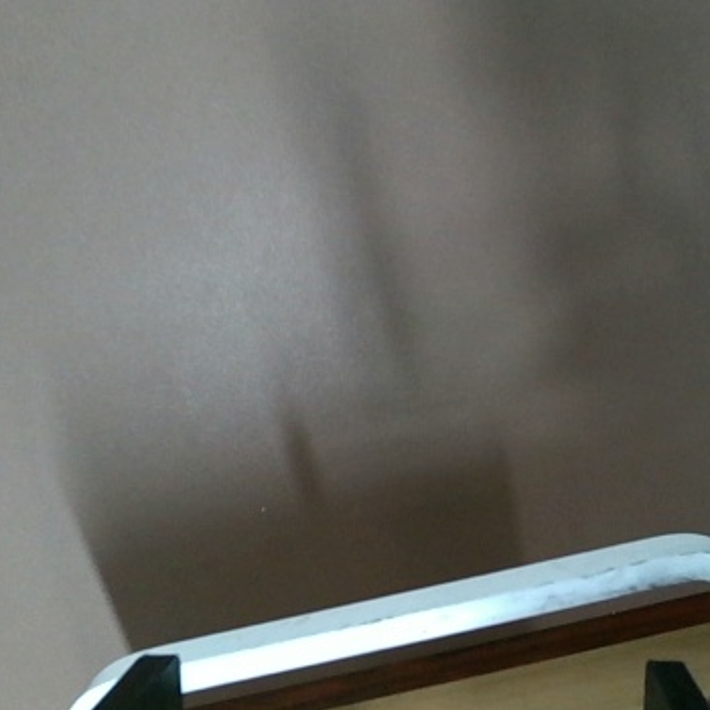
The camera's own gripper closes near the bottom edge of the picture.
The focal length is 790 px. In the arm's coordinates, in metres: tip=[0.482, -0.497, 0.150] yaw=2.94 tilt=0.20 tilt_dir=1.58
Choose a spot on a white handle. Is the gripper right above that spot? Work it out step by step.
White handle: pixel (664, 560)
Going straight down, the gripper lands at: (416, 641)
Error right in the image ≈ 0.057 m
Error up in the image ≈ 0.017 m
Image right, in the arm's axes = (cos(yaw), sin(yaw)) = (cos(2.94), sin(2.94)) = (-0.980, 0.200)
Image up, in the arm's axes = (-sin(yaw), cos(yaw)) = (-0.200, -0.980)
Move = error right * image right + error up * image up = 0.057 * (-0.980, 0.200) + 0.017 * (-0.200, -0.980) = (-0.059, -0.005) m
New position = tip + move = (0.482, -0.497) + (-0.059, -0.005) = (0.423, -0.502) m
Distance to move = sqrt((-0.059)^2 + (-0.005)^2) = 0.059 m
Lined up (within 0.02 m)? 0.059 >= 0.02, so no
